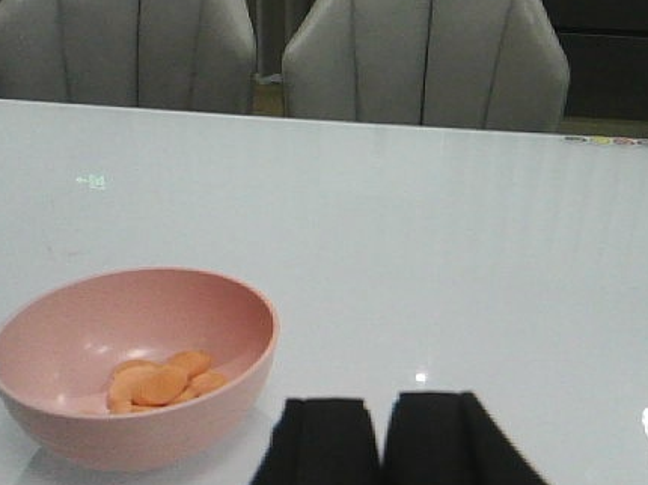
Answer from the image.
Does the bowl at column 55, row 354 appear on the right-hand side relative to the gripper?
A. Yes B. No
B

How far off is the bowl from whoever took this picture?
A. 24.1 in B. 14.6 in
B

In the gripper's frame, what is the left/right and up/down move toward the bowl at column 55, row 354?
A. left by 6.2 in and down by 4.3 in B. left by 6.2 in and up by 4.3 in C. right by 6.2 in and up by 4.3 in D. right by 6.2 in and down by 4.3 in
A

